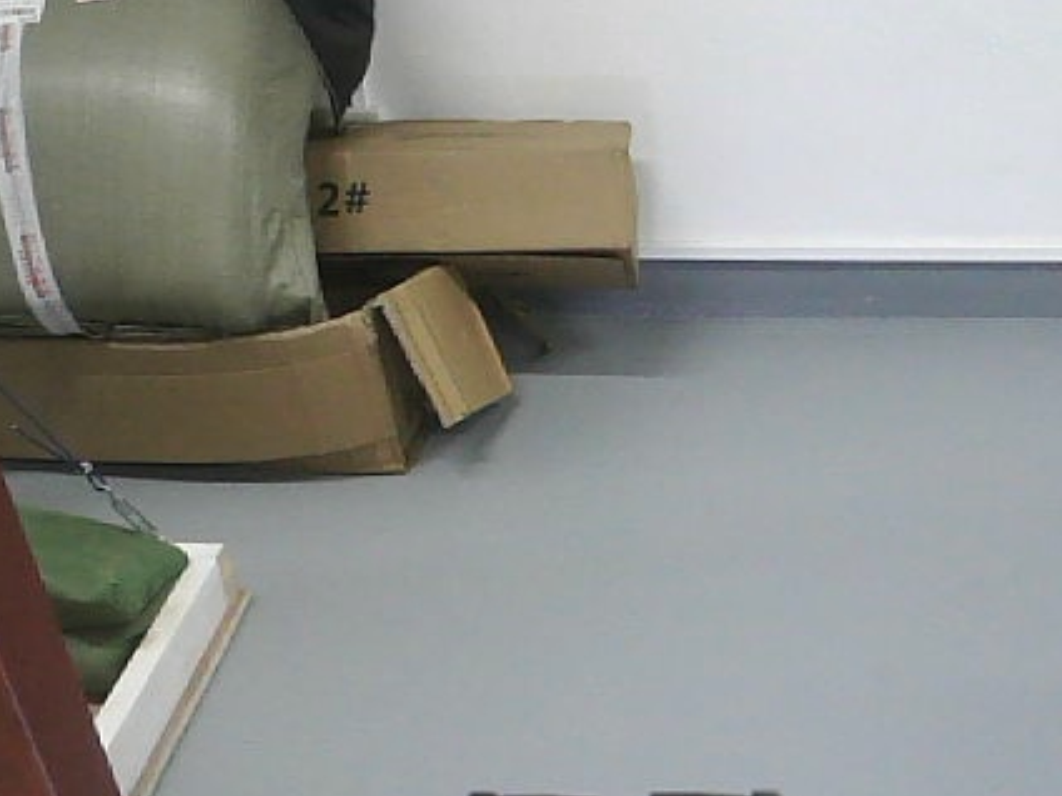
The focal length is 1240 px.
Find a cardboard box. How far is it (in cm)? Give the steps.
Pixel: (514, 201)
Opposite edges: (472, 282), (474, 124)
Size in pixels = √((474 − 472)² + (282 − 124)²) = 158 px
Physical size ≈ 26.2 cm
Distance from the camera = focal length × physical size ÷ size in pixels = 1240 × 26.2 ÷ 158 = 205.6 cm
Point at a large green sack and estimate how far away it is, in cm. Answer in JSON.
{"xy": [169, 106], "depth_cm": 165.0}
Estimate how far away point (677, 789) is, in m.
1.280
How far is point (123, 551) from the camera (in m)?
1.473
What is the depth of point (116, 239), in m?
1.655
